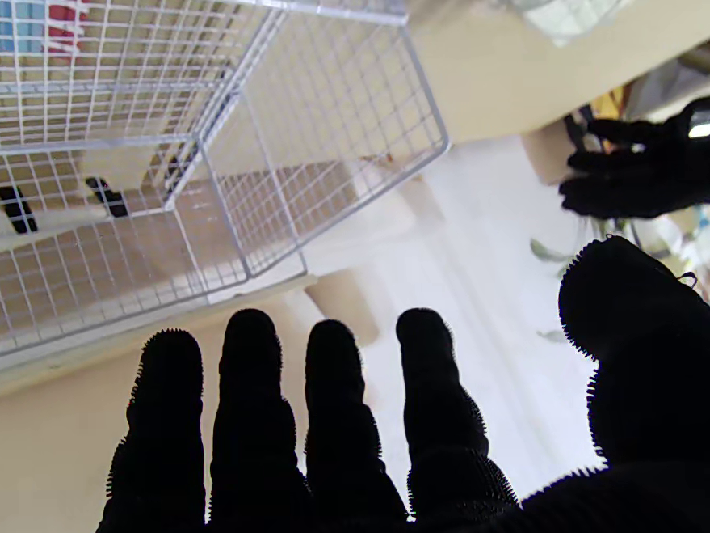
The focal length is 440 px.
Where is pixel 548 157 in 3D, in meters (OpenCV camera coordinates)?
(0.442, -0.249, 0.984)

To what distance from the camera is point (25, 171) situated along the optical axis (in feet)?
1.360

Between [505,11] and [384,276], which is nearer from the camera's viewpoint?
[505,11]

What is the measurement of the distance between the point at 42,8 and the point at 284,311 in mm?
426

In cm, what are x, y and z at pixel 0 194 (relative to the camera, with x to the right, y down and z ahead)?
(-34.1, -6.9, 44.2)

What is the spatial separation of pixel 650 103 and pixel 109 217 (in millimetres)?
1551

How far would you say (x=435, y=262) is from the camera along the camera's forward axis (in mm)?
795

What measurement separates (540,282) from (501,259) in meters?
0.112

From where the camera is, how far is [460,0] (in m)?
0.365

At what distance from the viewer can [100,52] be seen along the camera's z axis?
0.949 feet

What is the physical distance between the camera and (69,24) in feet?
0.842

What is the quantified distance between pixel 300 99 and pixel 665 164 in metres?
0.328

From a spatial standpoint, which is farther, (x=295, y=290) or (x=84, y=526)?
(x=295, y=290)

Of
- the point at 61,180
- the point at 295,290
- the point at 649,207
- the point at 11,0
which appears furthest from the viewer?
the point at 295,290

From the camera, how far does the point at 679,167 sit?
0.294 meters

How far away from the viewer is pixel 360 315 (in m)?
0.683

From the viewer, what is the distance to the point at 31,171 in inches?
16.44
